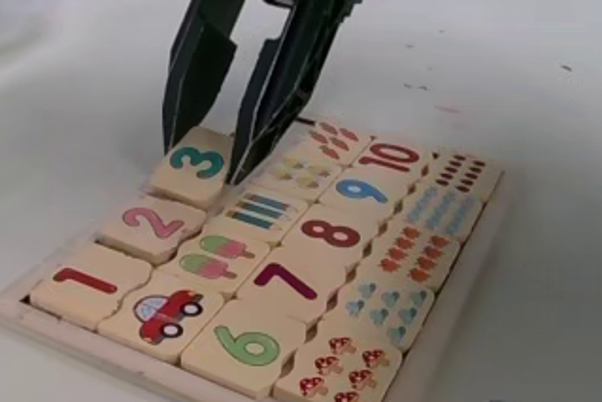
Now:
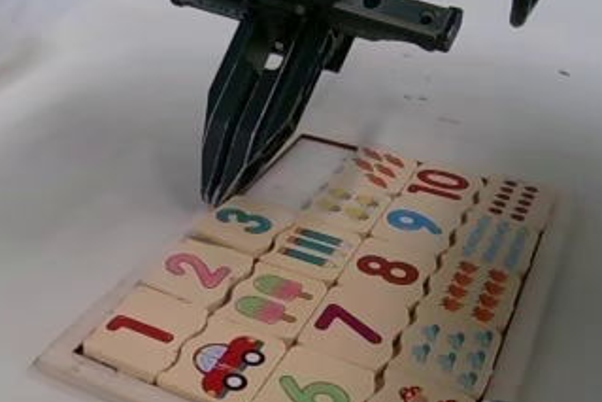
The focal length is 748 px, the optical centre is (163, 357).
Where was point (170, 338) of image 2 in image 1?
[114, 290]
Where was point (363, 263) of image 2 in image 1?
[307, 226]
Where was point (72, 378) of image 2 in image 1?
[18, 325]
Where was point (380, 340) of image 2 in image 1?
[315, 296]
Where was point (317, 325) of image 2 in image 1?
[257, 281]
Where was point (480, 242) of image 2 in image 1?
[424, 210]
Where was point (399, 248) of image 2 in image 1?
[344, 214]
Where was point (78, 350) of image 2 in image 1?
[25, 299]
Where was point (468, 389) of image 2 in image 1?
[396, 341]
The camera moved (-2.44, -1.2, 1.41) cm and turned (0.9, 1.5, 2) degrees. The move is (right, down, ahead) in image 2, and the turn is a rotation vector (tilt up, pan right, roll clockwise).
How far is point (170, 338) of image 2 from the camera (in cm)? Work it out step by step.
In image 1: (114, 290)
Lens distortion: small
With the camera's turn undone = (114, 290) rotated by (-0.9, -1.5, -2) degrees = (92, 304)
Disparity in x = 92 − 170 = -78 px
Pixels from centre = 92 − 163 = -71 px
Depth = (focal length × move right − pixels from centre × move ahead) / disparity = (748 × (-2.44) − (-71) × 1.41) / (-78) = (-1825.12 − (-100.11)) / (-78) = -1725.01 / (-78) = 22.1 cm
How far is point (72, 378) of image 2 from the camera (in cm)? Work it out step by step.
In image 1: (18, 325)
Lens distortion: small
With the camera's turn undone = (18, 325) rotated by (-0.9, -1.5, -2) degrees = (-3, 342)
Disparity in x = -3 − 72 = -75 px
Pixels from centre = -3 − 163 = -166 px
Depth = (focal length × move right − pixels from centre × move ahead) / disparity = (748 × (-2.44) − (-166) × 1.41) / (-75) = (-1825.12 − (-234.06)) / (-75) = -1591.06 / (-75) = 21.2 cm
